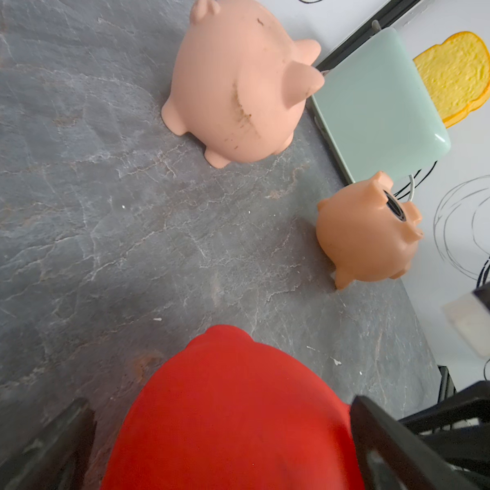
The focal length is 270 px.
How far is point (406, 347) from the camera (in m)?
0.477
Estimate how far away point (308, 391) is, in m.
0.095
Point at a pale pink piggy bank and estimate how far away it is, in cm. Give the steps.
Location: (245, 80)
Edges: (178, 52), (299, 119)
Size in the image = √((299 − 178)² + (119 − 52)²) = 138 px
Actual size ≈ 10.4 cm
Depth = focal length × actual size ÷ size in the image = 270 × 10.4 ÷ 138 = 20.3 cm
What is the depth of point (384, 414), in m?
0.081
